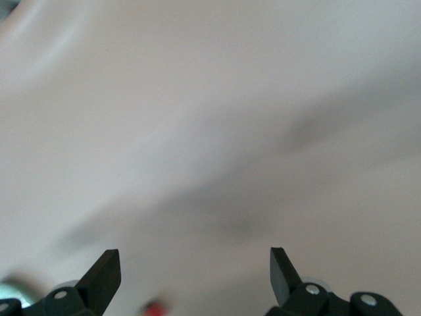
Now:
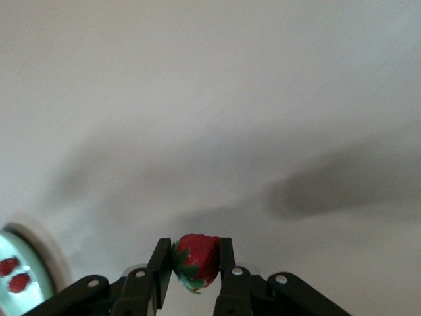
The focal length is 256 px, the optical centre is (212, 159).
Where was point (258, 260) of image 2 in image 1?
[206, 293]
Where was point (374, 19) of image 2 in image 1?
[249, 165]
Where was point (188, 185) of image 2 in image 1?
[155, 249]
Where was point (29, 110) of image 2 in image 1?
[24, 194]
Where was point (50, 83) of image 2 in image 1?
[42, 177]
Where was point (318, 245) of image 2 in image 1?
[239, 283]
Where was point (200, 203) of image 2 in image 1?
[165, 260]
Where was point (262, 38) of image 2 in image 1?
[190, 167]
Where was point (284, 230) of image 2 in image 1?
[219, 275]
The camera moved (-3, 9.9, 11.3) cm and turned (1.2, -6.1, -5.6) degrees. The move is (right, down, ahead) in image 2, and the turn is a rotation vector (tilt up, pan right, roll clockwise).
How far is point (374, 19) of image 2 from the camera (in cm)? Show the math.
In image 1: (249, 165)
Lens distortion: small
Without the rotation = (249, 165) rotated by (-1.2, 6.1, 5.6) degrees = (276, 176)
Shift in y = 176 − 19 = 157 px
Pixels from centre = 176 − 159 = 17 px
Depth = (focal length × move down − pixels from centre × move ahead) ÷ shift = (256 × 9.9 − 17 × 11.3) ÷ 157 = (2534.4 − 192.1) ÷ 157 = 2342.3 ÷ 157 = 14.9 cm
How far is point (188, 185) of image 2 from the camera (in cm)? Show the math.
In image 1: (155, 249)
Lens distortion: small
Without the rotation = (155, 249) rotated by (-1.2, 6.1, 5.6) degrees = (174, 249)
Shift in y = 249 − 185 = 64 px
Pixels from centre = 249 − 159 = 90 px
Depth = (focal length × move down − pixels from centre × move ahead) ÷ shift = (256 × 9.9 − 90 × 11.3) ÷ 64 = (2534.4 − 1017) ÷ 64 = 1517.4 ÷ 64 = 23.7 cm
